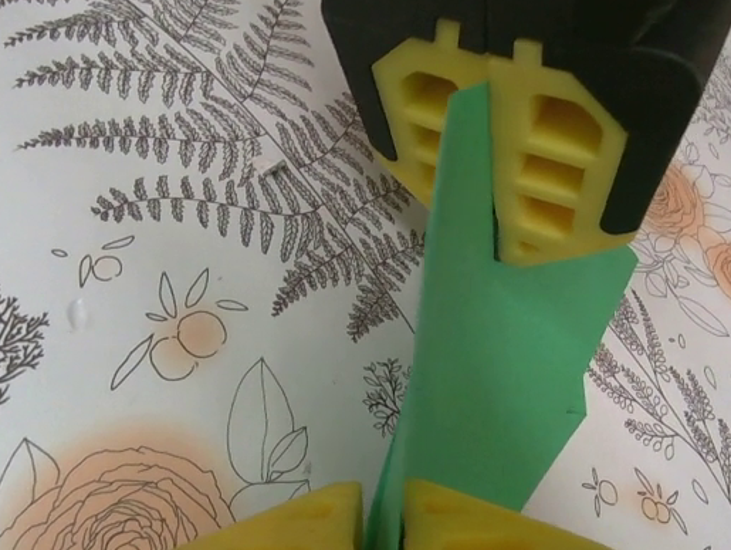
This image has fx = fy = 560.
| measured depth of the spot at pixel <114, 46> (inches) | 5.8 |
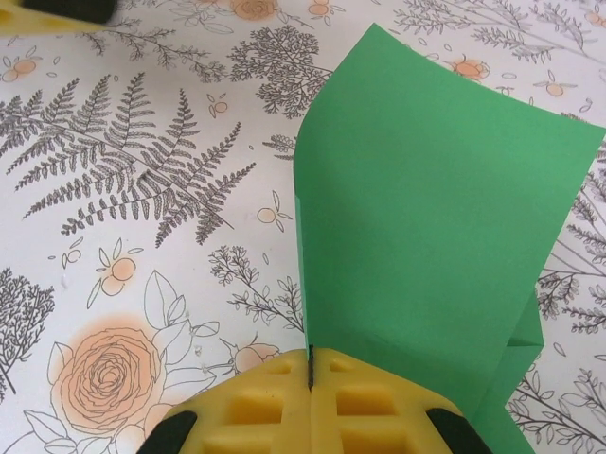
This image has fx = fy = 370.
| measured depth of the spot at pixel <144, 281> (inches) | 6.2 |
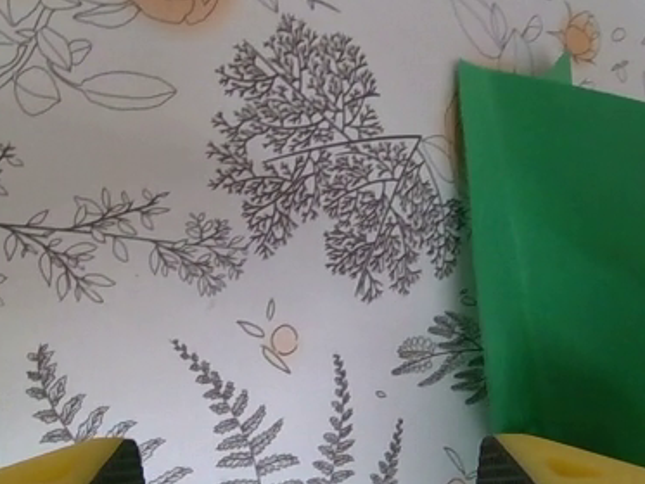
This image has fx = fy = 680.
| measured depth of the spot at pixel <170, 76> (inches) | 5.8 |
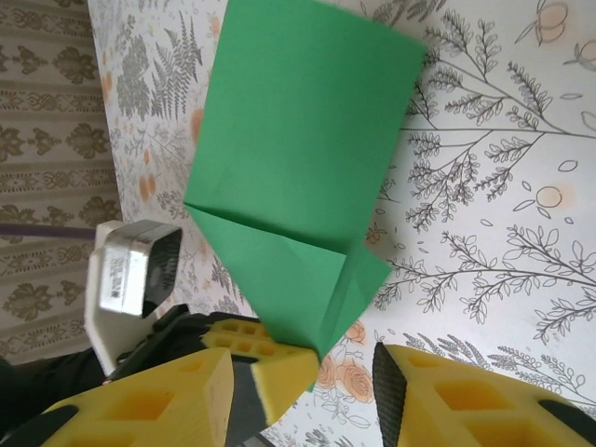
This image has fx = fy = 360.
| measured depth of the spot at pixel <46, 165> (inches) | 25.7 |
